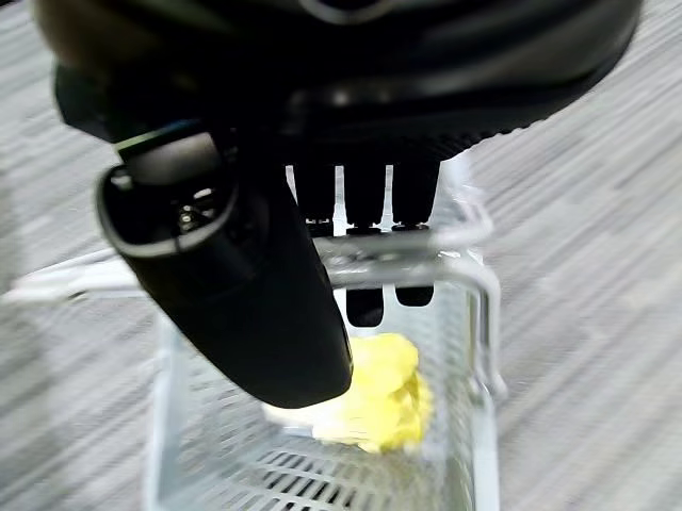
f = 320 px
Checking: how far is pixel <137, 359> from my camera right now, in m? 0.658 m.
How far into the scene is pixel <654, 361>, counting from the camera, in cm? 55.8 cm.
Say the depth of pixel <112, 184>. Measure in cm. 6.1 cm.
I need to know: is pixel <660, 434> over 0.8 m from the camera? No.
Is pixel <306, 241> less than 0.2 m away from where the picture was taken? Yes.
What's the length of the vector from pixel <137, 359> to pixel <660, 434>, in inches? 37.2 in.
